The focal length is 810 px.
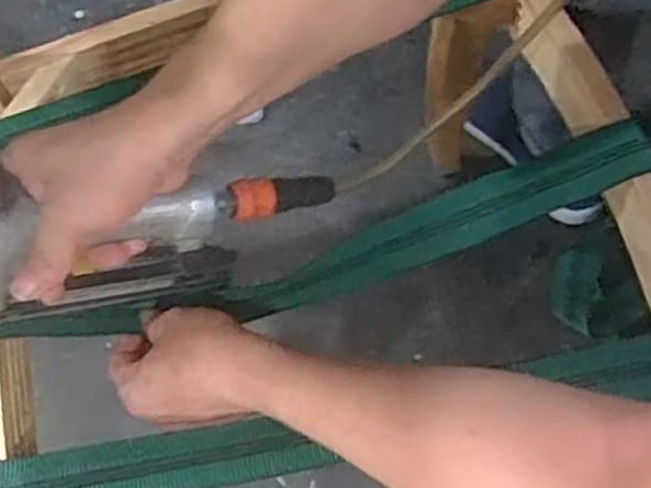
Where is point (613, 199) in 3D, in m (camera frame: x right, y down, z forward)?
(0.212, -0.033, 0.606)

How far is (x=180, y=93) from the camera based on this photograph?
17.30 inches

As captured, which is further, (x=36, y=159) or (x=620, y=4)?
(x=620, y=4)

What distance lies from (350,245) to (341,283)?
0.03 m

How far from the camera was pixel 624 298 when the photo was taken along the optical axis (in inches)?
35.31

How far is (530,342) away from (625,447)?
1.990ft

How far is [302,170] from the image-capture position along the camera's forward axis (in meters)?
1.08

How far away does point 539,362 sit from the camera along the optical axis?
0.52m

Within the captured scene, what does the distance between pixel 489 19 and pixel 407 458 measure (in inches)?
16.18

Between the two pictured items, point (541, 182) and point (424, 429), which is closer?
point (424, 429)

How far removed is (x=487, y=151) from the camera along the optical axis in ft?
3.56

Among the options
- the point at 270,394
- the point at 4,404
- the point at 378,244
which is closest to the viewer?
the point at 270,394

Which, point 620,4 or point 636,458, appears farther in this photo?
point 620,4

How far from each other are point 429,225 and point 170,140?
22.3 cm

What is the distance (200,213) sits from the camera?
1.689 ft

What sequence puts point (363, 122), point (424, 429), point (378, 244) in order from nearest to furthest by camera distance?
point (424, 429) → point (378, 244) → point (363, 122)

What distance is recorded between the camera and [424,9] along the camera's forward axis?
17.26 inches

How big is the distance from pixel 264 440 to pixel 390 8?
0.27m

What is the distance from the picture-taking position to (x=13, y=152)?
45.8 centimetres

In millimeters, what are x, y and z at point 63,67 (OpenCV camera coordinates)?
(-211, -142, 649)

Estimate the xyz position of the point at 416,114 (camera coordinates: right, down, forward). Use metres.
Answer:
(0.122, -0.174, 1.095)

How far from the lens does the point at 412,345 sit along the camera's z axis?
98.2 cm

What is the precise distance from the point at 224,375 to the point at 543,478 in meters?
0.20
